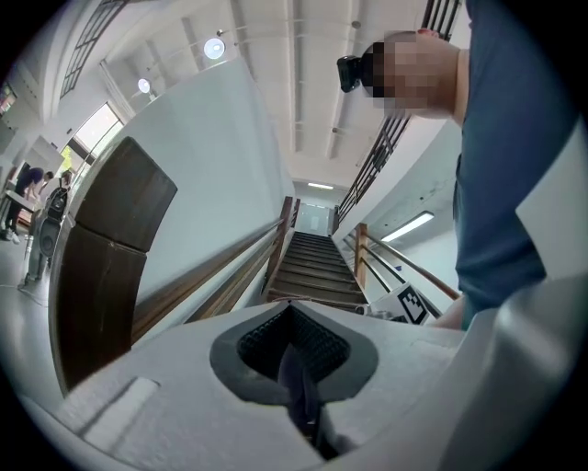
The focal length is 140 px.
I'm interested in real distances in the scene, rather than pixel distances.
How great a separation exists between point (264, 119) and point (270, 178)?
607mm

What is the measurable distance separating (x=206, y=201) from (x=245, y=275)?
2.235 ft

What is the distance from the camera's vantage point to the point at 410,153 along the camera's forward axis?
1.089m

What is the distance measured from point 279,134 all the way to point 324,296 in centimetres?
530.4

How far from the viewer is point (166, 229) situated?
348 millimetres

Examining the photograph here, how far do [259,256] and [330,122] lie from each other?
15.498ft

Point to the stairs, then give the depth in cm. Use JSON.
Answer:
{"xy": [318, 266], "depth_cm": 228.8}

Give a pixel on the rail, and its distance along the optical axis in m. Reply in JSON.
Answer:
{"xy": [221, 266], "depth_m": 0.596}

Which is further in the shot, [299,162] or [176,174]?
[299,162]

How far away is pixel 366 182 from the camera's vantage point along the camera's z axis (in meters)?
2.698

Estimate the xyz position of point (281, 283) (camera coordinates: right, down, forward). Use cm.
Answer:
(-16.1, 63.3, 172.8)

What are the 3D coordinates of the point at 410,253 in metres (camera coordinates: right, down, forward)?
(2.601, 0.417, 2.564)

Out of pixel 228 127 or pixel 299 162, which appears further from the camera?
pixel 299 162

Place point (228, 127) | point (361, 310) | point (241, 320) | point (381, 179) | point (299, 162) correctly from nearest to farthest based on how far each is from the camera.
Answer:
point (241, 320) → point (361, 310) → point (228, 127) → point (381, 179) → point (299, 162)

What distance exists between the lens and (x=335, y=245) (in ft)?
11.716

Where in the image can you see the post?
(275, 253)

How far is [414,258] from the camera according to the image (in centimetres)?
239.6

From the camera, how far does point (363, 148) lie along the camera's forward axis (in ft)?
13.862

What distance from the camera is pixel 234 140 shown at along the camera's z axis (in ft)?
1.978

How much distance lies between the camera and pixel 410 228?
205.3cm
